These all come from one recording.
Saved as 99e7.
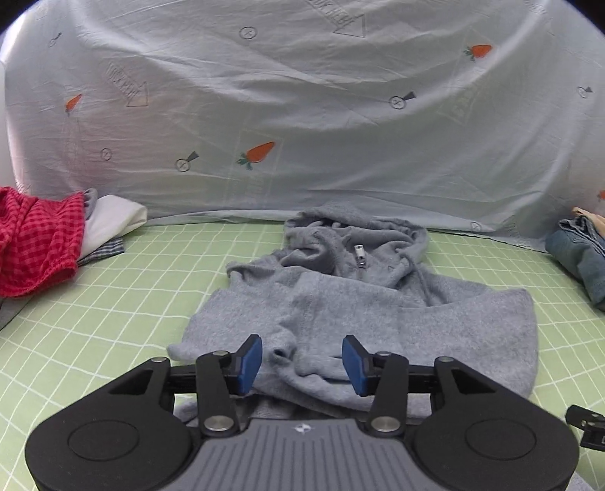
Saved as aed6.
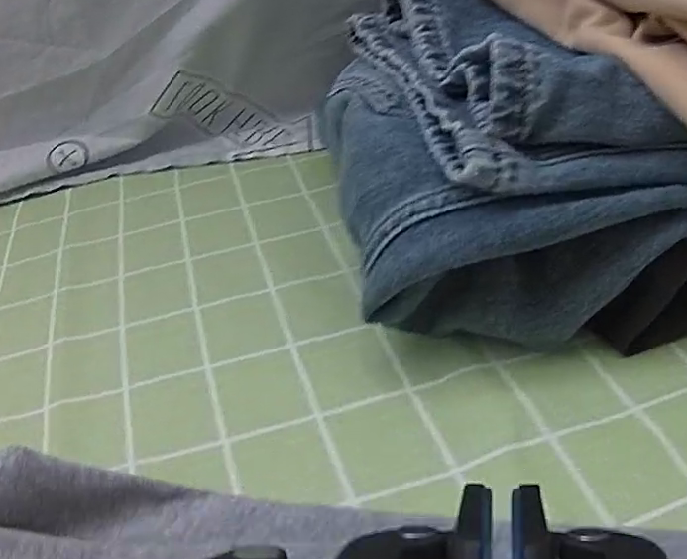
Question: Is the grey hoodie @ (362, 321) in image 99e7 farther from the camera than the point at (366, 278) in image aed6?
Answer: No.

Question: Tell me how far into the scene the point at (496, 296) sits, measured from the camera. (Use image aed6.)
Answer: 11.4 inches.

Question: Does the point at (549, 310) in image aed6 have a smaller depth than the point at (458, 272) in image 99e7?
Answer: Yes.

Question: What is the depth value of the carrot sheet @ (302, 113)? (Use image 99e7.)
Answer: 16.7 inches.

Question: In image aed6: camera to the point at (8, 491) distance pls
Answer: 9.0 inches.

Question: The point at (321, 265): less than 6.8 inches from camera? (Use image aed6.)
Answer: No.

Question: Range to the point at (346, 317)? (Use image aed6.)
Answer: 13.2 inches.

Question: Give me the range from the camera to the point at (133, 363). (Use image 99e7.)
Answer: 8.6 inches.

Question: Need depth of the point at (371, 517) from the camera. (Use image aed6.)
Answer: 9.3 inches.

